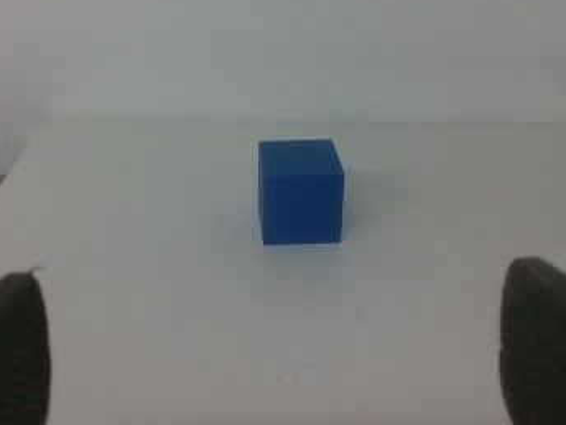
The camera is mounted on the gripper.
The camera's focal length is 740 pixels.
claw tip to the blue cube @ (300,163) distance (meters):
0.336
